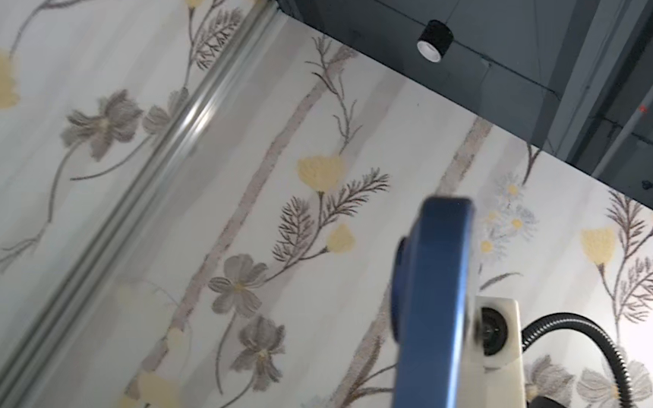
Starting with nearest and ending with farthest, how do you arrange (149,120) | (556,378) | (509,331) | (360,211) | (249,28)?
(509,331)
(556,378)
(360,211)
(149,120)
(249,28)

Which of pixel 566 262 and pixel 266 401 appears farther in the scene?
pixel 266 401

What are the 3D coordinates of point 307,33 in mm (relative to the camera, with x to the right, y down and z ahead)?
(-24, -284, 971)

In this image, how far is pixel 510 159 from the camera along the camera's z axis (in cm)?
80.9

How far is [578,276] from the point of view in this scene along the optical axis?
72.6cm

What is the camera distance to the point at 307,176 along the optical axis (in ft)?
2.91

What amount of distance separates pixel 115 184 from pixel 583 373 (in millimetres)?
787

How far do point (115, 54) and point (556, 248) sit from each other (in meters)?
0.70

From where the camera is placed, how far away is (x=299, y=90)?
939 millimetres

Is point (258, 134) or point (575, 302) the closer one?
point (575, 302)

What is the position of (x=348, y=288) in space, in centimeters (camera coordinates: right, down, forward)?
(4.1, 12.7, 81.3)

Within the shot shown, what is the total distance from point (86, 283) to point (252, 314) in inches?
10.84

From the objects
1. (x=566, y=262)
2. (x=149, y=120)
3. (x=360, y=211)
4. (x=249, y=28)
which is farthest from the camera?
(x=249, y=28)

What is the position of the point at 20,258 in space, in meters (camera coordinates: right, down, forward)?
(-0.426, 0.079, 0.826)

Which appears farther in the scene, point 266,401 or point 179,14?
point 179,14

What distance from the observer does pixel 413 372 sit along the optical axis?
0.06 meters

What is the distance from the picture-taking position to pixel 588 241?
738 millimetres

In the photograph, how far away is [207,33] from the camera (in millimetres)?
927

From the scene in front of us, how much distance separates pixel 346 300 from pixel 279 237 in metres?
0.15

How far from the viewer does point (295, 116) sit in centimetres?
92.4

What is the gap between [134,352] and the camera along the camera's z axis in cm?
86.7

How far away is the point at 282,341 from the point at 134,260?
0.29m

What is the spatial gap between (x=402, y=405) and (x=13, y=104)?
782 mm
